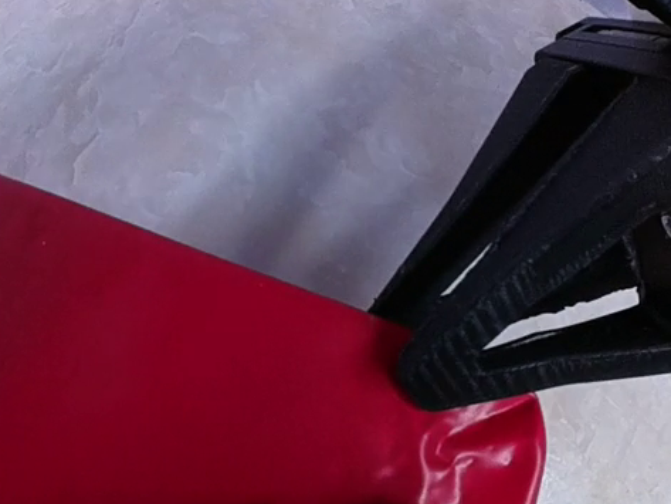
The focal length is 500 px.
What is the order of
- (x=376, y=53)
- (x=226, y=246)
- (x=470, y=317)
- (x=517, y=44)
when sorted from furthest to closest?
(x=517, y=44)
(x=376, y=53)
(x=226, y=246)
(x=470, y=317)

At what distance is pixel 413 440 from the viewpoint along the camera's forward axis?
104 millimetres

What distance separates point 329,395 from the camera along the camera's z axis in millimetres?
106

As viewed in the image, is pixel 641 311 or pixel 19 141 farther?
pixel 19 141

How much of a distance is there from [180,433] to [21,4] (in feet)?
0.86

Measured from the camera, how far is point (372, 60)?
0.784 ft

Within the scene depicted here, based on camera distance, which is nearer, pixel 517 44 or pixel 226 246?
pixel 226 246

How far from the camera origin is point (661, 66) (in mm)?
81

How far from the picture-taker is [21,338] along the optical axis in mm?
103

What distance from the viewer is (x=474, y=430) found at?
10.8cm

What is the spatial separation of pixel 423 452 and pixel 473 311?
3.7cm

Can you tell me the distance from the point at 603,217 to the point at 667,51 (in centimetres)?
4.7

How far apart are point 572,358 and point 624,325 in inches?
0.63

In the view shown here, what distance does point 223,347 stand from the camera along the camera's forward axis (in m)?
0.11

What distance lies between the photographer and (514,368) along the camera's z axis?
0.10 m

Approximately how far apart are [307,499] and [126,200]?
0.14m

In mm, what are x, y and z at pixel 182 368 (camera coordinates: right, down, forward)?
(-34, 25, 105)

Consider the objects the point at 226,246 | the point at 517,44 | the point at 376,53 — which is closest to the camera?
the point at 226,246

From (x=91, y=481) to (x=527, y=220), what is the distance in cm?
10.4

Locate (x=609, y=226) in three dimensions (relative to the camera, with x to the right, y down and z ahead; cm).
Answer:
(4.6, -0.5, 7.7)

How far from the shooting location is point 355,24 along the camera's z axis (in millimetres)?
248

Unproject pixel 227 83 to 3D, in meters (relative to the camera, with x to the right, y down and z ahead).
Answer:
(-0.050, -0.078, 0.219)

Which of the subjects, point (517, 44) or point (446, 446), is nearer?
point (446, 446)
